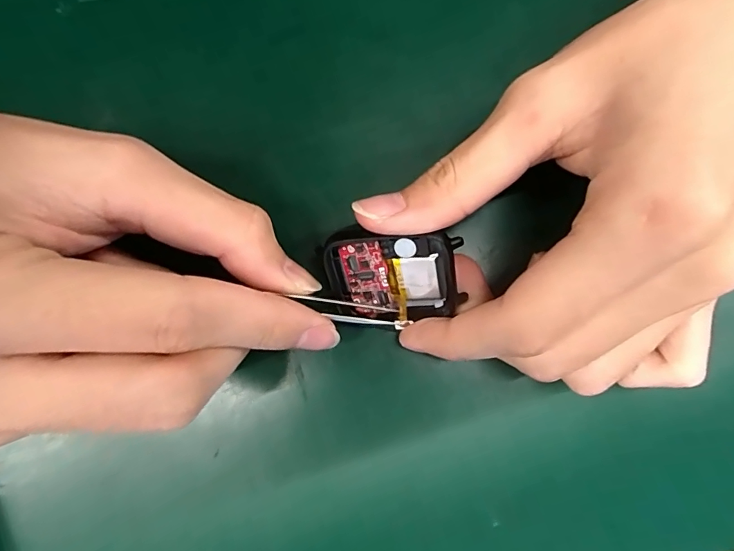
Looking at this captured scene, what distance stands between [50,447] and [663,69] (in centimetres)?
23.3

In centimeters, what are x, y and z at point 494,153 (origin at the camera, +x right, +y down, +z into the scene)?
(3.8, -3.6, 12.7)

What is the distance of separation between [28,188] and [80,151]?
0.62 inches

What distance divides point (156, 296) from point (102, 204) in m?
0.033

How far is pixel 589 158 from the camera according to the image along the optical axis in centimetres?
11.4

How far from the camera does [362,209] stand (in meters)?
0.134

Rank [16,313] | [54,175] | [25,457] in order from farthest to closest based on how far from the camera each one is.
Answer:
1. [25,457]
2. [54,175]
3. [16,313]

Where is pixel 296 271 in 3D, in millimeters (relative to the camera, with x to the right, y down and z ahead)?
(-23, -1, 148)

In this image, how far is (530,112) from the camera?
0.123m

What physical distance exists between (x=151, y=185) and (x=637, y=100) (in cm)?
13.3

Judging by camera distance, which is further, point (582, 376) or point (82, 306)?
point (582, 376)

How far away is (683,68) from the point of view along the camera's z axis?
10.8cm

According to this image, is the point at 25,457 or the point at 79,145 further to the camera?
the point at 25,457

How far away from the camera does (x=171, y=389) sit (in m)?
0.114

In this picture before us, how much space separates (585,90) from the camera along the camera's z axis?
0.119 metres

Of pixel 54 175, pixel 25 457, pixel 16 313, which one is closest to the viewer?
pixel 16 313

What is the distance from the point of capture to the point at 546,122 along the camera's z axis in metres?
0.122

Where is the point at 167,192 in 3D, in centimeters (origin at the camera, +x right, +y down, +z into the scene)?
(-5.6, -2.3, 12.9)

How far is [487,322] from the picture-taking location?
0.405 feet

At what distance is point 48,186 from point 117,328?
0.043 m

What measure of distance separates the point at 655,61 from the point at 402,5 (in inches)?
4.41

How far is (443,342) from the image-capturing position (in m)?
0.137
